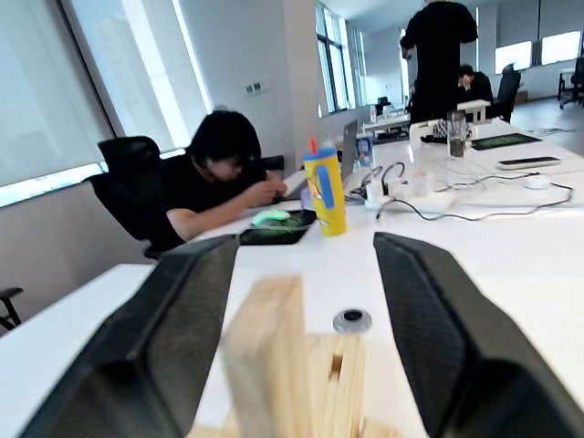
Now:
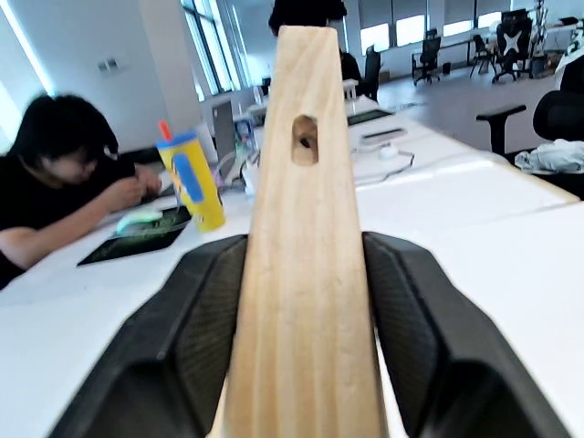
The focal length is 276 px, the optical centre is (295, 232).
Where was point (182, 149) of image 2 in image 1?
[323, 162]
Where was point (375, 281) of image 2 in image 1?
on the gripper
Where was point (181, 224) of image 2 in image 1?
[305, 226]
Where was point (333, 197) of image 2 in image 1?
out of view
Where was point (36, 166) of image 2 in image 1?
[201, 165]
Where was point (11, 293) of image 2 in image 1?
hidden
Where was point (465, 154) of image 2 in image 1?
out of view
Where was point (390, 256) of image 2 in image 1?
on the gripper
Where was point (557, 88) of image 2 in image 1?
out of view
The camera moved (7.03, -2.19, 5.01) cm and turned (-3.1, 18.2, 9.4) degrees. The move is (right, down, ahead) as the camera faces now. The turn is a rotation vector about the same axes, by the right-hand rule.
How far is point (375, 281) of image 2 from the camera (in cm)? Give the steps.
Match in image 1: it moves with the camera, so can't triangulate
Depth by eye ~ 8.0 cm
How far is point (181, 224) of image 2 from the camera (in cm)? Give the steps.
Match in image 1: (305, 226)
Lens distortion: small
With the camera's turn undone = (305, 226) rotated by (3.1, -18.2, -9.4) degrees = (213, 216)
Parallax in x = 213 - 181 = 32 px
Pixels from centre = 213 - 295 = -82 px
Depth = (focal length * move right - pixels from centre * move ahead) / parallax = (276 * 7.03 - (-82) * 5.01) / 32 = (1940.28 - (-410.82)) / 32 = 2351.1 / 32 = 73.5 cm
